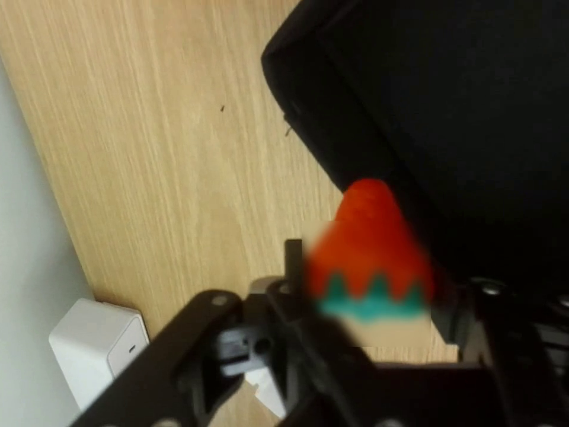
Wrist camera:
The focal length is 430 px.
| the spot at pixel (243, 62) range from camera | 25.5cm |
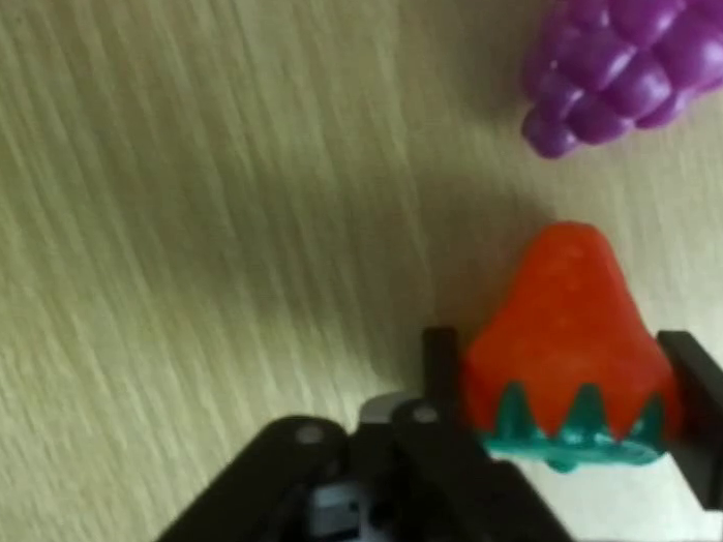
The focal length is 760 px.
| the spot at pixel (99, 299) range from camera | 15.7cm |
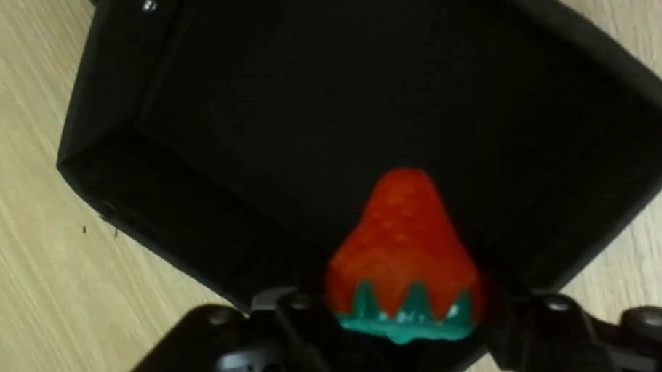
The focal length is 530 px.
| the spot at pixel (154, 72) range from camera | 23.4cm |
